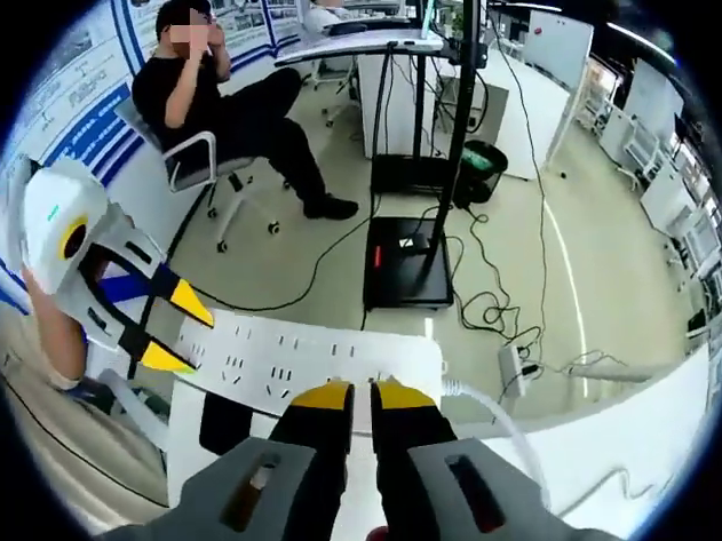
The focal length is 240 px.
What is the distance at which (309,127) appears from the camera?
1.78 meters

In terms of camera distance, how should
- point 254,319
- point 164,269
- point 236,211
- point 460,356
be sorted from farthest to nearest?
point 236,211, point 460,356, point 254,319, point 164,269

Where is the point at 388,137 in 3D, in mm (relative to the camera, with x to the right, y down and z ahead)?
(167, -814, 1313)

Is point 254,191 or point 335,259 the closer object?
point 335,259

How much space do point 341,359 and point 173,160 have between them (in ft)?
3.88

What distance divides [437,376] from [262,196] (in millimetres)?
1491

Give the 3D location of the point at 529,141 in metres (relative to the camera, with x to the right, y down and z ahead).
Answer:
(1.024, -0.795, 1.047)

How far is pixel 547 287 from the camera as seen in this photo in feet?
3.05

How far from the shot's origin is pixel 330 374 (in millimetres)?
154

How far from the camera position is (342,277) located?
1.06 meters

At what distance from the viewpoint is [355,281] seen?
1.05 metres

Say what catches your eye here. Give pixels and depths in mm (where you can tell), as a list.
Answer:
- person (237,103): 687 mm
- strip (306,357): 161 mm
- white cable (497,411)

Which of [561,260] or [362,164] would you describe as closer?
[561,260]

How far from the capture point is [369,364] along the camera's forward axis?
0.512 feet

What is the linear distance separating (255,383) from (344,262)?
0.95 meters

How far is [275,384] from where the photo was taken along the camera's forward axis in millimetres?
149

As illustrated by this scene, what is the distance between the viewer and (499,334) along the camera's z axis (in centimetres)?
85.5

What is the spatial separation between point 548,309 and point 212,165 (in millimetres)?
1584
